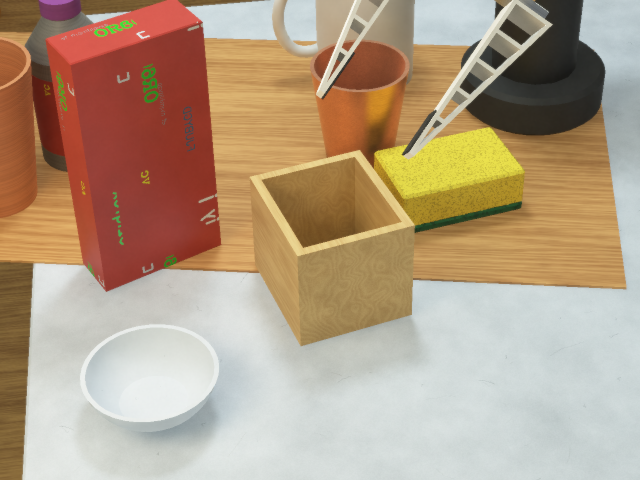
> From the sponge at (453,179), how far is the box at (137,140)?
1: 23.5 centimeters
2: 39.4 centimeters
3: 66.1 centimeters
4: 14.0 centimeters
1
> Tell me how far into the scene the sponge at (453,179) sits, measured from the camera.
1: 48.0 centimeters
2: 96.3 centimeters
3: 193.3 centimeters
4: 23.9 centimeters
2
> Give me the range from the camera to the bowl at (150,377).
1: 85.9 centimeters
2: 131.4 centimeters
1
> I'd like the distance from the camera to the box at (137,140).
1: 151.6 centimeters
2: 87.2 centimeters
2
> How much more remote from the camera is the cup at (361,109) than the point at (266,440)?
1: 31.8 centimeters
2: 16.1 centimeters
2
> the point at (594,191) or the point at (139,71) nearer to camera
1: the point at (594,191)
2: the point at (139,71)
2
